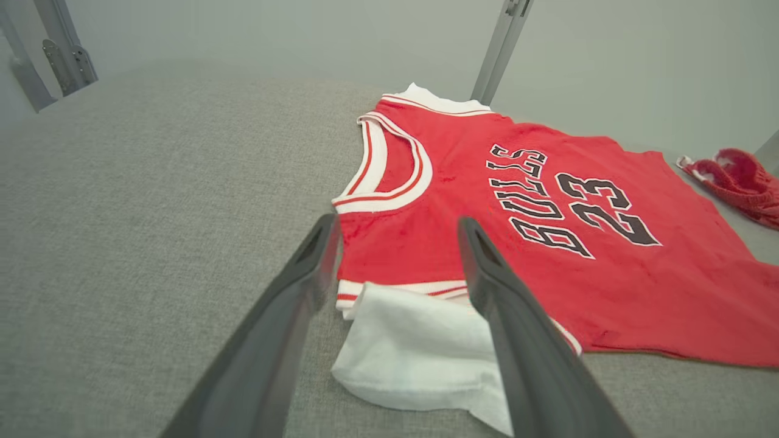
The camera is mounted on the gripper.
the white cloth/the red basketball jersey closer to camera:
The white cloth.
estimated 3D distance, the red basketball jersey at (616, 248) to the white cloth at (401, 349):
20.9 centimetres.
